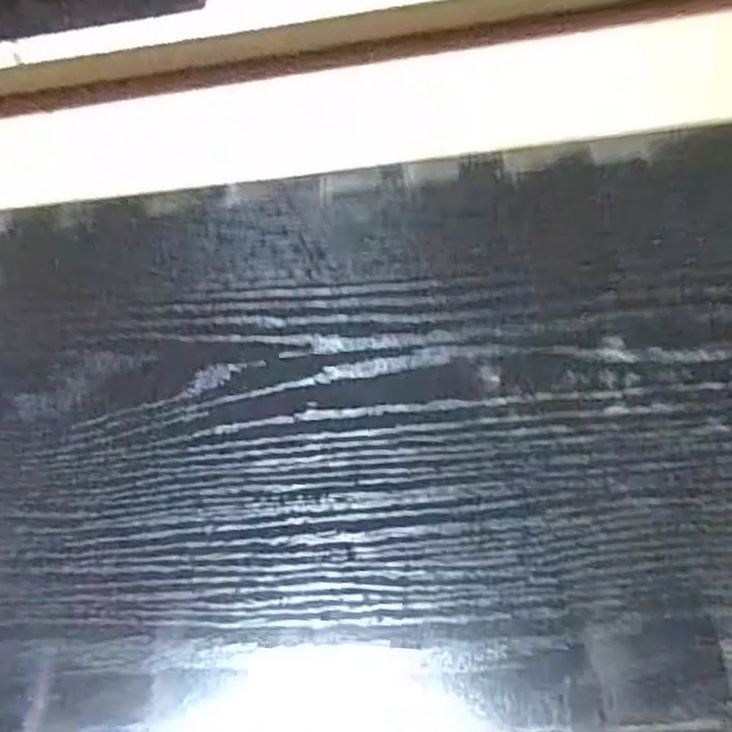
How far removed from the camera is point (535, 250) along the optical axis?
19.68 inches

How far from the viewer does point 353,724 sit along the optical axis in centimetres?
33.2

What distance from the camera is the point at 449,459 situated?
414 mm

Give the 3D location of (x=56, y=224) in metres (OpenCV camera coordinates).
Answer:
(-0.224, -0.100, 0.576)

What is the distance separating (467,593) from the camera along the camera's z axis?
1.188ft

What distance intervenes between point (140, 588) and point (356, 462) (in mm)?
129

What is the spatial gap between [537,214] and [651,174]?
83mm

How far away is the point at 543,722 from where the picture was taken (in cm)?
32.4

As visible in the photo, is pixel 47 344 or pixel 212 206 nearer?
pixel 47 344

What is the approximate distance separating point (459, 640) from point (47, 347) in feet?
1.058

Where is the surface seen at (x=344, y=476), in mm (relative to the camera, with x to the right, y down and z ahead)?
(-12, 60, 416)

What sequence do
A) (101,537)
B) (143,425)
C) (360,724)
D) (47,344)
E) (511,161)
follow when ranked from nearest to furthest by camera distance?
(360,724), (101,537), (143,425), (47,344), (511,161)

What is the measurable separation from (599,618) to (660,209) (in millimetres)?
278

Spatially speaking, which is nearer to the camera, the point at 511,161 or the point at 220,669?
the point at 220,669

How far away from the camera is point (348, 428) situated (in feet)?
1.427

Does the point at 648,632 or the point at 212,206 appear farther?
the point at 212,206

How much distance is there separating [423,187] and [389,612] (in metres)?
0.307

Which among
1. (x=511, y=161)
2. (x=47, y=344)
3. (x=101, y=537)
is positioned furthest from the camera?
(x=511, y=161)

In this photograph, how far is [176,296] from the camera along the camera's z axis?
0.519 m

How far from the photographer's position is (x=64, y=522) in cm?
42.2

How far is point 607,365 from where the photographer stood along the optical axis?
43.8 cm

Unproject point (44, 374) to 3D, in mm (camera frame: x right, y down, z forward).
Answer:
(-202, 6, 493)

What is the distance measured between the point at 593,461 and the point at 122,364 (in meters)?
0.287
